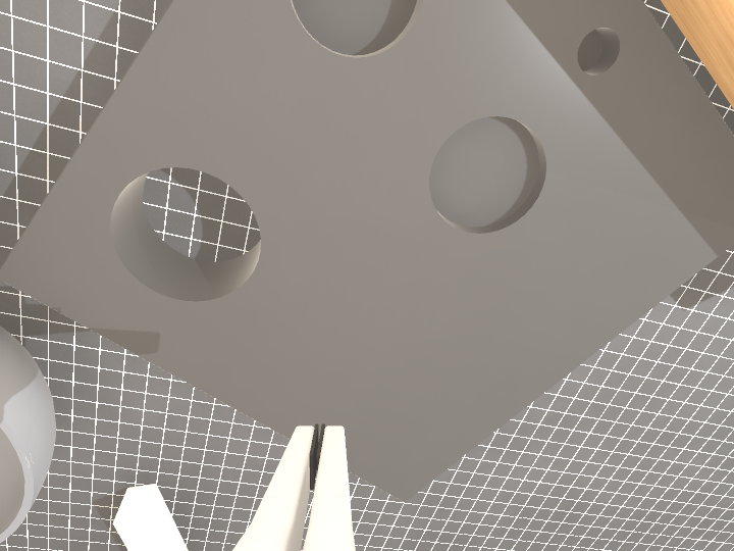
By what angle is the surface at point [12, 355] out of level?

69 degrees

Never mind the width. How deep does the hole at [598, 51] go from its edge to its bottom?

1.1 cm

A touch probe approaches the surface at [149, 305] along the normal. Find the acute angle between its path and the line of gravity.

0 degrees

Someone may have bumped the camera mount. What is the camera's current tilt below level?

62 degrees

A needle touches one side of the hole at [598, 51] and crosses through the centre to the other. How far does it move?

1.4 cm

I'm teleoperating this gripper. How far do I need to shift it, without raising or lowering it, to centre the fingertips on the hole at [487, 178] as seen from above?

7.6 cm

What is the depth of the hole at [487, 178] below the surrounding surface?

0.7 cm

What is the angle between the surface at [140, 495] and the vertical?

0 degrees

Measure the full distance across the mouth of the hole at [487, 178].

4.3 cm

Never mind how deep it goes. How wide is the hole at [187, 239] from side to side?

5.3 cm

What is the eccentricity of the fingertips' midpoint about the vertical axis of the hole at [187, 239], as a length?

5.3 cm

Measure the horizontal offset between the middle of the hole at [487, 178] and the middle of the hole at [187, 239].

11.1 cm

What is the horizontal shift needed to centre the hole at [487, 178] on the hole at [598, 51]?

5.2 cm

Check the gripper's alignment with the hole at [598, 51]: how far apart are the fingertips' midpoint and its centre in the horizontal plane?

12.6 cm

